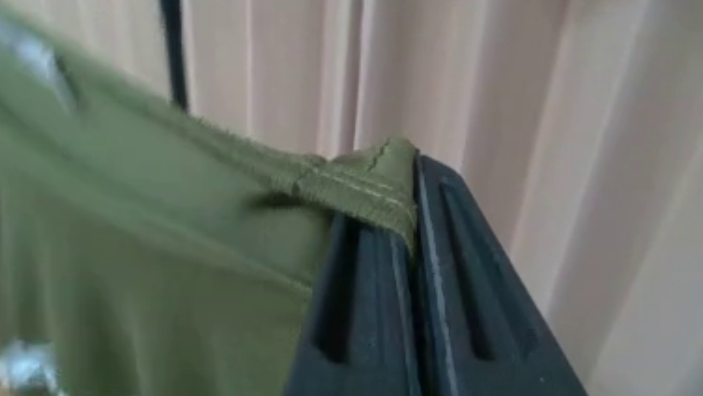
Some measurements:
In this image, the depth of the spot at [326, 30] is roughly 88.5 centimetres.
Along the optical axis, the spot at [64, 15] is offset behind the spot at [397, 38] by 25.8 centimetres.
Of the spot at [485, 172] and the spot at [574, 38], the one in front from the camera's view is the spot at [574, 38].
The picture puts the spot at [522, 14] at a depth of 74.7 centimetres.
The picture puts the spot at [404, 19] at a depth of 82.9 centimetres.
